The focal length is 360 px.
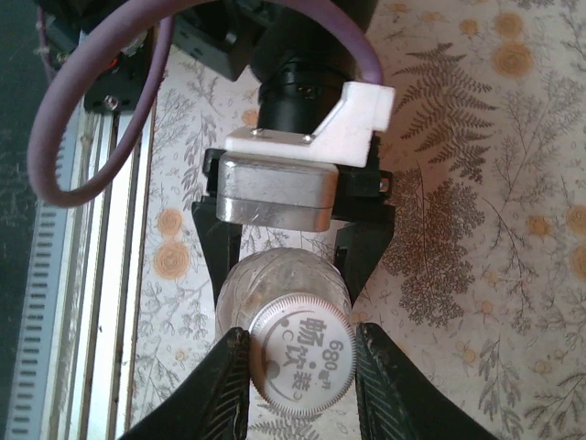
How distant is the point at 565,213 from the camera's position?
1.097 feet

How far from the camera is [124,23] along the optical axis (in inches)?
3.42

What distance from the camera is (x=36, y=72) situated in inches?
16.74

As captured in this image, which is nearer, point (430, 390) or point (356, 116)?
point (430, 390)

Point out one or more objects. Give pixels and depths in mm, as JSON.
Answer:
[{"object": "whitish ribbed bottle cap", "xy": [302, 356], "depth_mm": 92}]

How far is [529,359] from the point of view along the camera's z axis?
1.040ft

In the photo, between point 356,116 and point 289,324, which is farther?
point 356,116

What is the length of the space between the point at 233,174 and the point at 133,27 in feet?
0.163

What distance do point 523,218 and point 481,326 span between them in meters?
0.111

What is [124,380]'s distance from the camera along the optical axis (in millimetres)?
353

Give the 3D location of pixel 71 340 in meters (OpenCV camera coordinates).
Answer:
(-0.230, 0.121, 0.364)

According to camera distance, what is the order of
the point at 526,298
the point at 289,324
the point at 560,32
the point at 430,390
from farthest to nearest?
the point at 560,32, the point at 526,298, the point at 289,324, the point at 430,390

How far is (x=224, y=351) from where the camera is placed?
0.076 metres

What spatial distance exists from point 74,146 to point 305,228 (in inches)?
15.19

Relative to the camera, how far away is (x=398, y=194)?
1.166ft

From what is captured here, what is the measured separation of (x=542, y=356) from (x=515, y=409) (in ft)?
0.173

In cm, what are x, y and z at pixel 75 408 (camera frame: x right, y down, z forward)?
(-21.9, 18.5, 35.2)

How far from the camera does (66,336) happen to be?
14.40 inches
